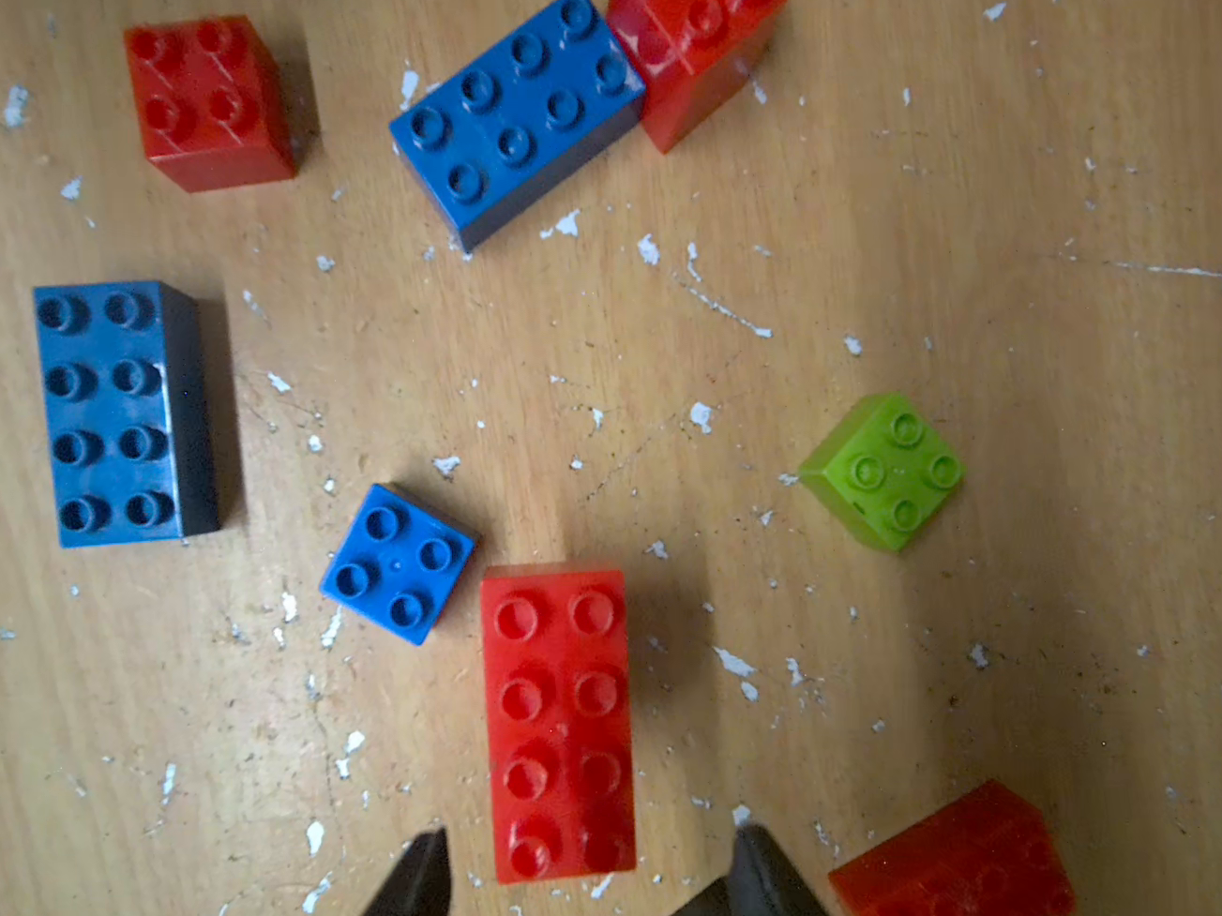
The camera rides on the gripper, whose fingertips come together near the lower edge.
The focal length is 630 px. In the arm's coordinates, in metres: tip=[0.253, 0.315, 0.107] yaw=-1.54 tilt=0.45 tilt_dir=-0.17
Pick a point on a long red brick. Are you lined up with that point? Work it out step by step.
Long red brick: pixel (558, 721)
Spot straight below the gripper: (559, 757)
Gap right in the image ≈ -0.001 m
Gap up in the image ≈ 0.007 m
Image right, in the arm's axes = (cos(yaw), sin(yaw)) = (cos(-1.54), sin(-1.54)) = (0.031, -1.000)
Image up, in the arm's axes = (-sin(yaw), cos(yaw)) = (1.000, 0.031)
Move = gap right * image right + gap up * image up = -0.001 * (0.031, -1.000) + 0.007 * (1.000, 0.031) = (0.007, 0.001) m
Target = tip + move = (0.253, 0.315) + (0.007, 0.001) = (0.260, 0.316) m
Length of the move = sqrt(0.007^2 + 0.001^2) = 0.007 m
Lined up (within 0.02 m)? 0.007 < 0.02, so yes
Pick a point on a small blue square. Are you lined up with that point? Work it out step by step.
Small blue square: pixel (399, 563)
Spot straight below the gripper: (559, 757)
Gap right in the image ≈ -0.041 m
Gap up in the image ≈ 0.034 m
Image right, in the arm's axes = (cos(yaw), sin(yaw)) = (cos(-1.54), sin(-1.54)) = (0.031, -1.000)
Image up, in the arm's axes = (-sin(yaw), cos(yaw)) = (1.000, 0.031)
Move = gap right * image right + gap up * image up = -0.041 * (0.031, -1.000) + 0.034 * (1.000, 0.031) = (0.033, 0.042) m
Target = tip + move = (0.253, 0.315) + (0.033, 0.042) = (0.286, 0.357) m
Length of the move = sqrt(0.033^2 + 0.042^2) = 0.053 m
Lined up (within 0.02 m)? 0.053 >= 0.02, so no
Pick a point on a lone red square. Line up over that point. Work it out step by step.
Lone red square: pixel (208, 101)
Spot straight below the gripper: (559, 757)
Gap right in the image ≈ -0.088 m
Gap up in the image ≈ 0.143 m
Image right, in the arm's axes = (cos(yaw), sin(yaw)) = (cos(-1.54), sin(-1.54)) = (0.031, -1.000)
Image up, in the arm's axes = (-sin(yaw), cos(yaw)) = (1.000, 0.031)
Move = gap right * image right + gap up * image up = -0.088 * (0.031, -1.000) + 0.143 * (1.000, 0.031) = (0.140, 0.092) m
Target = tip + move = (0.253, 0.315) + (0.140, 0.092) = (0.393, 0.407) m
Length of the move = sqrt(0.140^2 + 0.092^2) = 0.168 m
Lined up to begin with (within 0.02 m)? 0.168 >= 0.02, so no
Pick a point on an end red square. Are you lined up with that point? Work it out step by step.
End red square: pixel (693, 37)
Spot straight below the gripper: (559, 757)
Gap right in the image ≈ 0.031 m
Gap up in the image ≈ 0.153 m
Image right, in the arm's axes = (cos(yaw), sin(yaw)) = (cos(-1.54), sin(-1.54)) = (0.031, -1.000)
Image up, in the arm's axes = (-sin(yaw), cos(yaw)) = (1.000, 0.031)
Move = gap right * image right + gap up * image up = 0.031 * (0.031, -1.000) + 0.153 * (1.000, 0.031) = (0.154, -0.026) m
Target = tip + move = (0.253, 0.315) + (0.154, -0.026) = (0.407, 0.289) m
Length of the move = sqrt(0.154^2 + (-0.026)^2) = 0.156 m
Lined up (within 0.02 m)? 0.156 >= 0.02, so no
